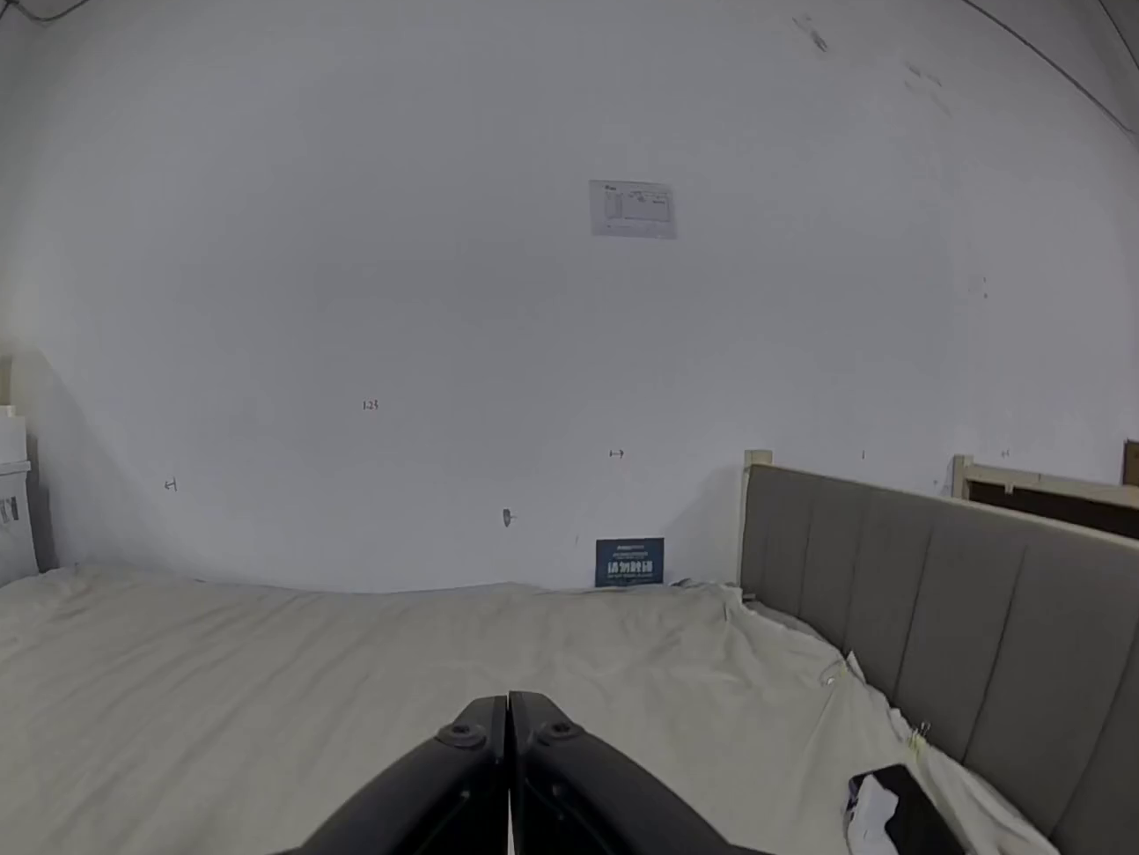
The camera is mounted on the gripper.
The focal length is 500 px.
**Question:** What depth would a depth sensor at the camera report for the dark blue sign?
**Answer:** Along the camera's viewing axis, the dark blue sign is 1242 mm out.

